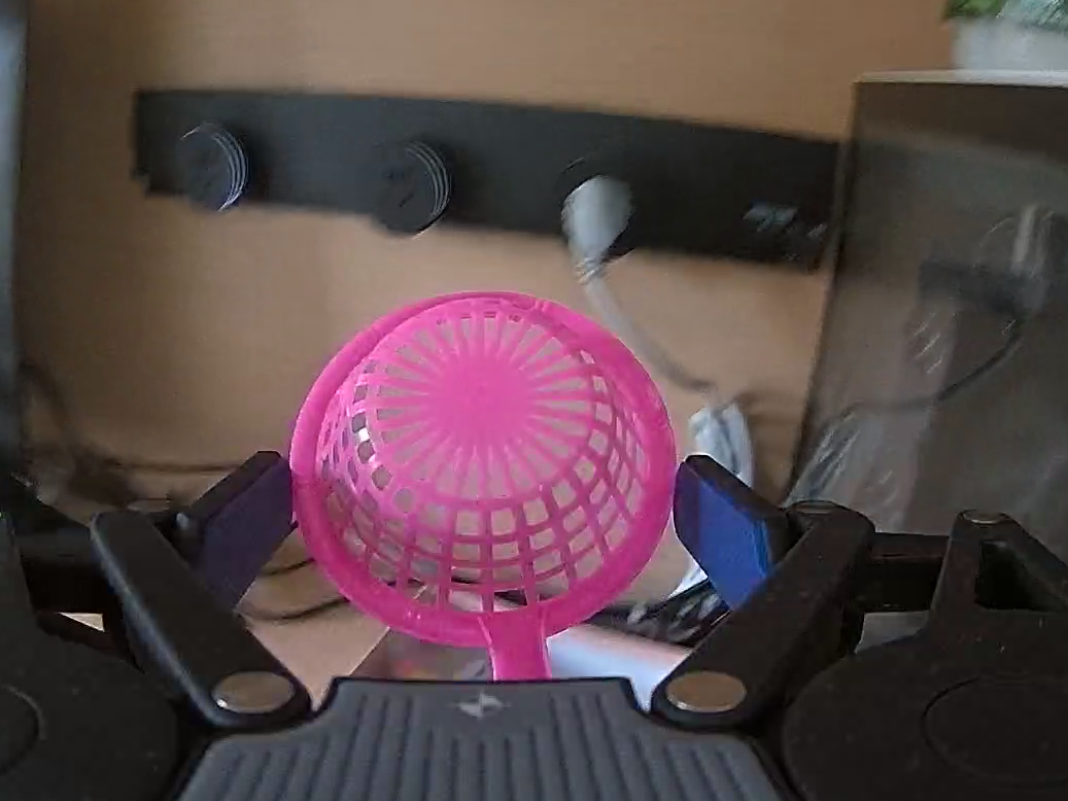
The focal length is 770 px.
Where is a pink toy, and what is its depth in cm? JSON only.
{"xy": [483, 451], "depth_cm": 13.9}
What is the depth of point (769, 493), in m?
0.48
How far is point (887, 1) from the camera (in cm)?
38.5
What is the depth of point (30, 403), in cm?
66.2
